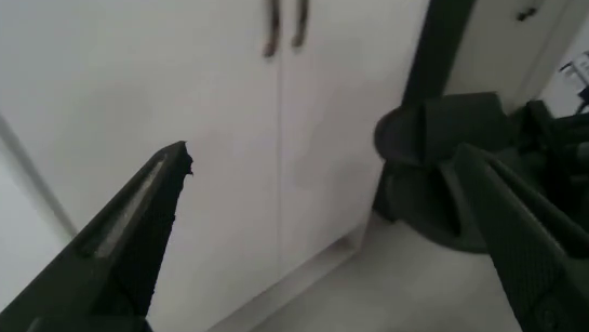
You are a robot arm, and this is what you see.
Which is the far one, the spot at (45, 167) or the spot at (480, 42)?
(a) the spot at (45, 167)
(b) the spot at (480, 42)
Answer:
(b)
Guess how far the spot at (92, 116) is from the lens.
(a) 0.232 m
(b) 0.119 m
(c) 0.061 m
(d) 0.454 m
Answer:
(a)
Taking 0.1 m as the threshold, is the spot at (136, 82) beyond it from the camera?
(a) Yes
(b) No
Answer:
(a)
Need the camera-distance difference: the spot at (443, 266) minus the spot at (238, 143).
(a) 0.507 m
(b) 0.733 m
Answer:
(a)
